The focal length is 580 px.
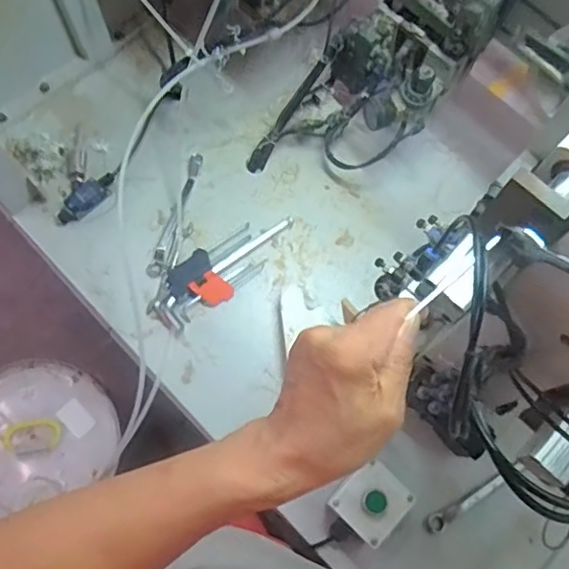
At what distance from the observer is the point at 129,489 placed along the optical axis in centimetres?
34.9

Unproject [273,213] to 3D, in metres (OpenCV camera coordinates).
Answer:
(-0.016, -0.106, 0.865)

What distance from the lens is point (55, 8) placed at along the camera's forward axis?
851mm

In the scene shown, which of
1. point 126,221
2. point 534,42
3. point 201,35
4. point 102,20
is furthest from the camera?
point 102,20

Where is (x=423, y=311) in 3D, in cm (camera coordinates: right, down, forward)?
(8.8, 1.7, 36.8)

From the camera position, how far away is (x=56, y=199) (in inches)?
34.22

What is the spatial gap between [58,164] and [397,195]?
51.5cm

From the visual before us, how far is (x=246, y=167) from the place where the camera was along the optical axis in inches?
35.33

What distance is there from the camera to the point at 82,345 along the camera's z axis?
141.8cm

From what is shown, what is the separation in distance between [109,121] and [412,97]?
0.467 m

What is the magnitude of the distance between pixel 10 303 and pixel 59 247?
0.793 meters

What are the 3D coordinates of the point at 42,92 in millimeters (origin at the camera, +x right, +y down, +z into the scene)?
(-389, -309, 937)

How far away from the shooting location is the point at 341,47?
2.698 ft

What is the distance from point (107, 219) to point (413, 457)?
1.764ft

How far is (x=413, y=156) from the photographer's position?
35.32 inches

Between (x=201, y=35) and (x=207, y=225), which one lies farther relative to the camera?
(x=207, y=225)

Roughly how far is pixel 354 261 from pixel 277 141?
226mm

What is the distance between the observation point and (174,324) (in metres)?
0.794

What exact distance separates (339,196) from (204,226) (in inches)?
8.12

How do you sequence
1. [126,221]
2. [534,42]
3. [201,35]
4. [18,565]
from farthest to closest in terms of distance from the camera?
[126,221] → [201,35] → [534,42] → [18,565]

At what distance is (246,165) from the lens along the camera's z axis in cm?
89.8

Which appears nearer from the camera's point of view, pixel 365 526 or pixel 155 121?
pixel 365 526

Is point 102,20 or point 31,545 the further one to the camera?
point 102,20
